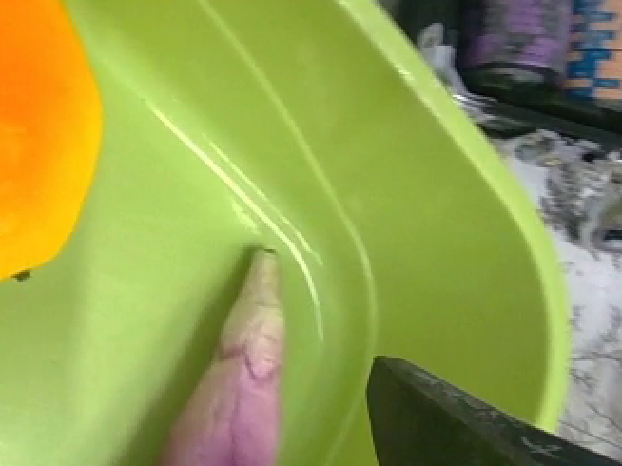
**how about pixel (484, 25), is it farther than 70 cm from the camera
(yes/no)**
no

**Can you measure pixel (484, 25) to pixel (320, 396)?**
13.7 cm

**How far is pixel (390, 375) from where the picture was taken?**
14.3 cm

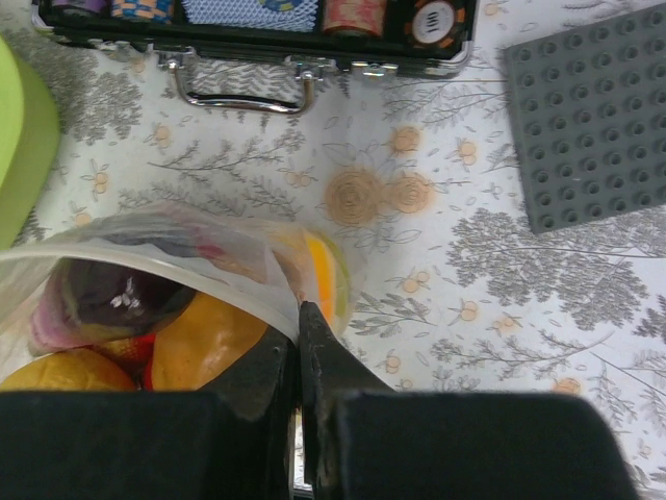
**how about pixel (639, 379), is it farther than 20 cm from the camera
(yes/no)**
yes

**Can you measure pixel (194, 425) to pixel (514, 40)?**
36.1 cm

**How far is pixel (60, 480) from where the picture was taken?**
2.9 cm

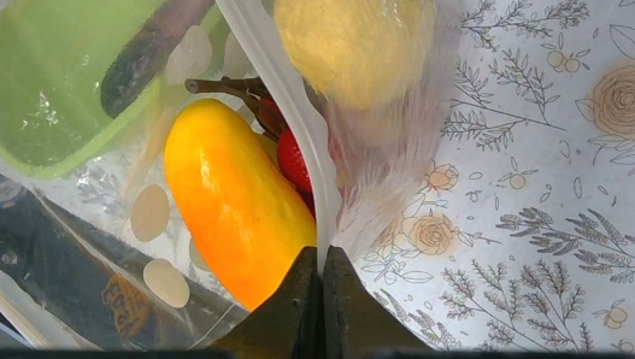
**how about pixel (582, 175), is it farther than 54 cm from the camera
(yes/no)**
no

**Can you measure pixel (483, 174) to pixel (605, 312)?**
11.1 cm

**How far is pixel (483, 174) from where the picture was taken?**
33.2 cm

